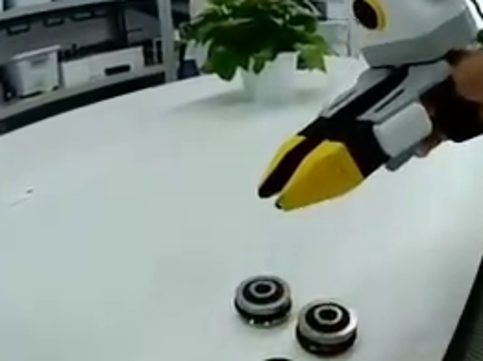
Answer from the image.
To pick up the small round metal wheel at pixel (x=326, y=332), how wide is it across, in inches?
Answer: That'd be about 1.6 inches.
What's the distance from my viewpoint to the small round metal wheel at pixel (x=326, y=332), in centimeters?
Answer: Depth: 25.1 centimeters.
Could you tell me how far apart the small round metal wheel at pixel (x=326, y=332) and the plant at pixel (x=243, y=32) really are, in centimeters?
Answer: Looks like 81.1 centimeters.
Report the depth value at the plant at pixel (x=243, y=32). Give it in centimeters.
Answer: 84.8 centimeters.
